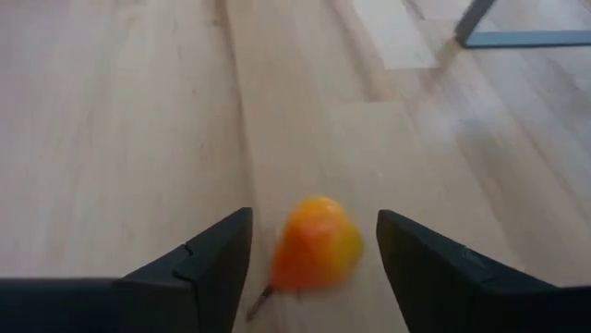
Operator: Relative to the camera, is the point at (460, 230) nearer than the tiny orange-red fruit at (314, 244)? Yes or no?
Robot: No
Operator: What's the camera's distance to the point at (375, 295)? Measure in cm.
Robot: 11.8 cm
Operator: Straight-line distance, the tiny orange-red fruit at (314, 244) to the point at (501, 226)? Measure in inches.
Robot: 3.9 in
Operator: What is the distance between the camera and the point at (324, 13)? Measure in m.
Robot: 0.211 m
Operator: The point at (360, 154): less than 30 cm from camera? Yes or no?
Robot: Yes
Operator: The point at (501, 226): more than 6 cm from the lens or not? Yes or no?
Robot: Yes
